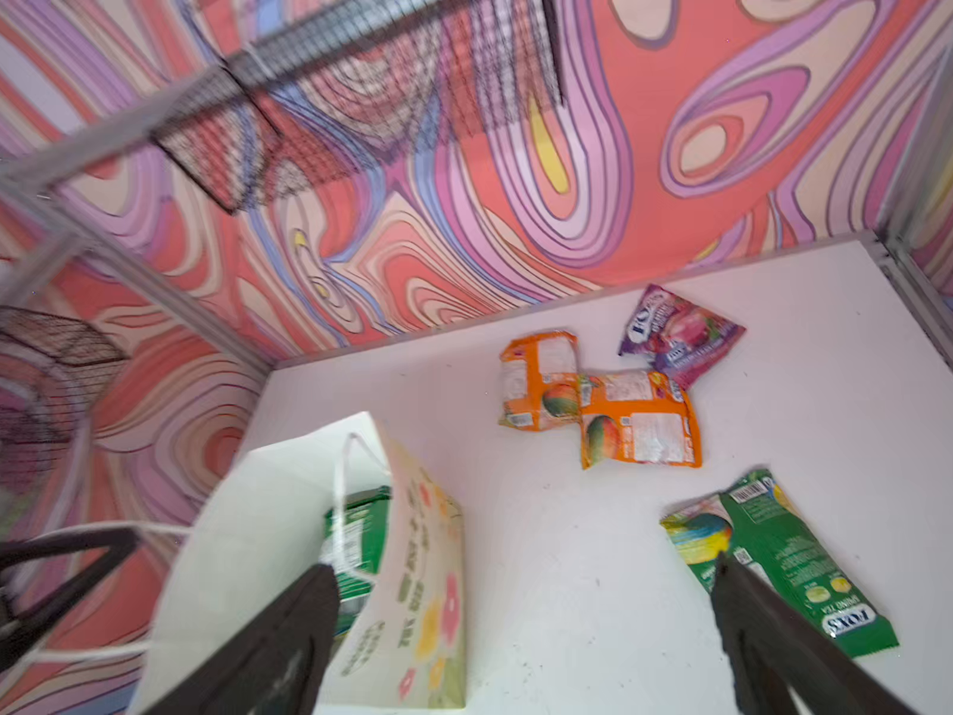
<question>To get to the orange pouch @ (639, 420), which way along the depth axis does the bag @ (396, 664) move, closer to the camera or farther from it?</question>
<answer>farther</answer>
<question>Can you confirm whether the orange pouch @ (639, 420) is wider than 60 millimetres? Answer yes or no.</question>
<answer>Yes.</answer>
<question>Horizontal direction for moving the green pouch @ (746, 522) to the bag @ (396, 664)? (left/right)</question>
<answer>left</answer>
